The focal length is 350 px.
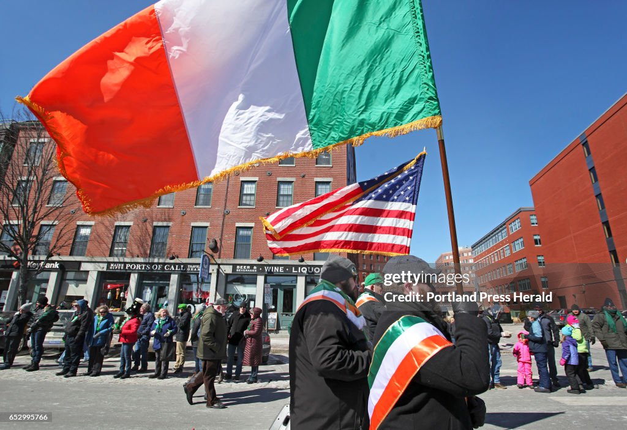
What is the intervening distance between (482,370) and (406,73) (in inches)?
117

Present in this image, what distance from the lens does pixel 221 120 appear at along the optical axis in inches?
150

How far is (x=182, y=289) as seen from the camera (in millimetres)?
21906

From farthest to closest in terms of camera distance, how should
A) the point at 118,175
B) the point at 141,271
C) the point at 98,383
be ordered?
1. the point at 141,271
2. the point at 98,383
3. the point at 118,175

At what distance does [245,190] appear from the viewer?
2352cm

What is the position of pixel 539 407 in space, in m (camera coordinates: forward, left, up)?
(6.62, -4.25, -3.62)

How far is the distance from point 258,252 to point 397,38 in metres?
19.2

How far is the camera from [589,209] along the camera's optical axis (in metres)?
39.0

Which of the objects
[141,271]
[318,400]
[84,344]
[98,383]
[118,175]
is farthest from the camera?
[141,271]

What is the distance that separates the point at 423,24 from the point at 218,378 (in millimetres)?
8944

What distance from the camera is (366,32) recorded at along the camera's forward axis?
384cm

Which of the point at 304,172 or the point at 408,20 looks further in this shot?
the point at 304,172

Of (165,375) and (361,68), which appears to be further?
(165,375)

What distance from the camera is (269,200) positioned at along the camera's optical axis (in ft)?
75.4

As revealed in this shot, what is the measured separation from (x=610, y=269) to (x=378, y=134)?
2.24m

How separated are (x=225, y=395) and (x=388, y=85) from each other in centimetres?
688

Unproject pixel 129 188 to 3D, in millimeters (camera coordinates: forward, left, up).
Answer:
(3490, 1823, 261)

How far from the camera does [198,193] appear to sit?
2369 cm

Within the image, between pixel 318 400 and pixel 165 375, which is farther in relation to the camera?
pixel 165 375

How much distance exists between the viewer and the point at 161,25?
3613mm

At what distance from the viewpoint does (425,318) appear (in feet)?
6.15

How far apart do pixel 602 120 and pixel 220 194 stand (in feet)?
133

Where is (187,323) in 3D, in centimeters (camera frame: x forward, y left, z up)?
(947, 340, -293)
